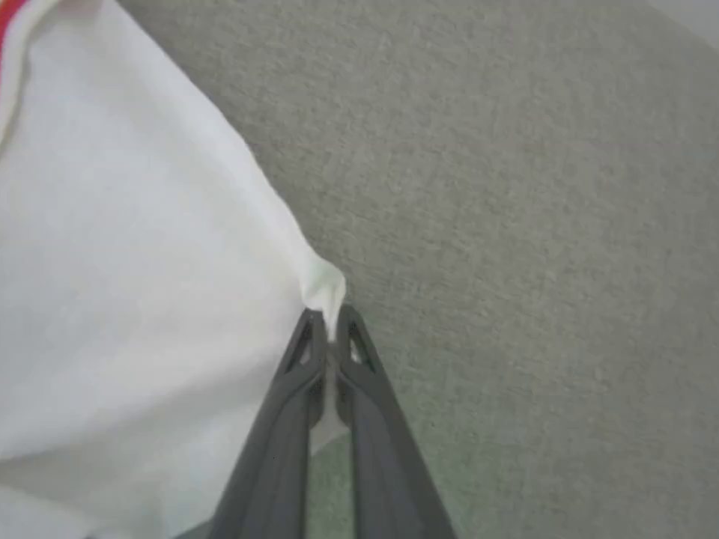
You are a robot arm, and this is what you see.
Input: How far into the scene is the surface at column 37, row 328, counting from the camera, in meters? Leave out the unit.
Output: 0.083
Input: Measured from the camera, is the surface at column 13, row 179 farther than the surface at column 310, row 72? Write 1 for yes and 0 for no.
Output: 0
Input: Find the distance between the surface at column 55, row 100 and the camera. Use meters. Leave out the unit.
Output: 0.089
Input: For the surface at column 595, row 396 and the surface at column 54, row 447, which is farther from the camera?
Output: surface at column 595, row 396
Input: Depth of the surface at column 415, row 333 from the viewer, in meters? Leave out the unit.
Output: 0.117
